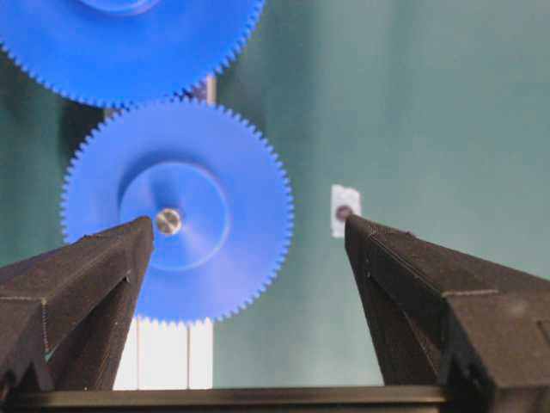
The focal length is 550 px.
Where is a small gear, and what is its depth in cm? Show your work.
Position in the image: (177, 211)
Opposite edges: (101, 125), (263, 289)
Span in the image = sqrt((263 - 101)^2 + (289 - 125)^2) = 231 px
Actual span ≈ 11.5 cm
Distance from the camera = focal length * actual span / span in the image = 550 * 11.5 / 231 = 27.4 cm
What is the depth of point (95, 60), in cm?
28.8
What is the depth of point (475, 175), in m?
0.33
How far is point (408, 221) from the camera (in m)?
0.33
